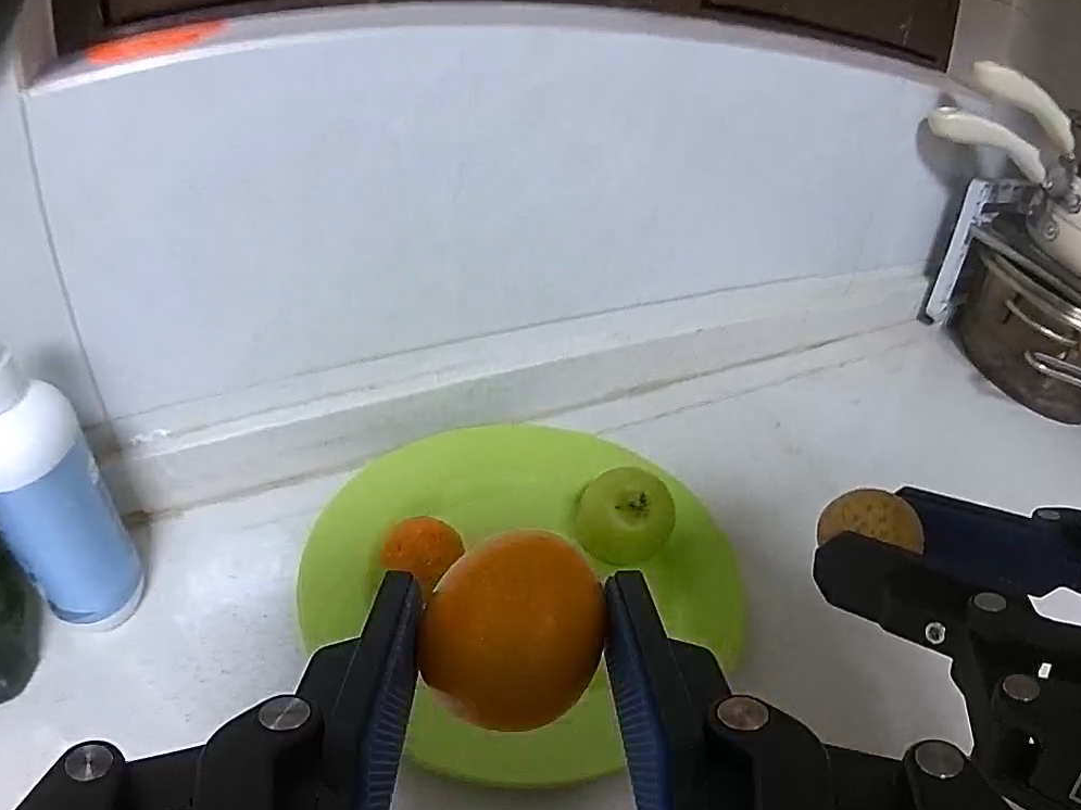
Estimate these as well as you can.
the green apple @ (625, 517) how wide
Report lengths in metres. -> ~0.049 m
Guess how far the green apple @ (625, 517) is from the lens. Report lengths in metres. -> ~0.320 m
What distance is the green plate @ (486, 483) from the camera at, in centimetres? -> ~38.0 cm
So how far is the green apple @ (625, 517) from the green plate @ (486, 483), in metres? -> ~0.093 m
